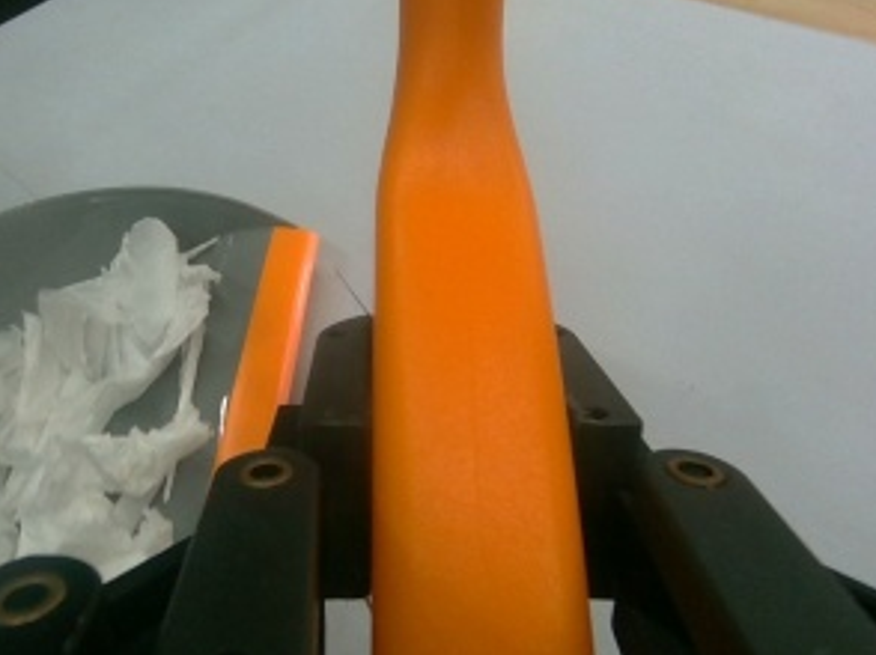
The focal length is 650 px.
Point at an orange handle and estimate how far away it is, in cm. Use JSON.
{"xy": [478, 579], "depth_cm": 6.7}
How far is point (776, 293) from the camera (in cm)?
22.4
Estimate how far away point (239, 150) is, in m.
0.31
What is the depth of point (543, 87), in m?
0.31
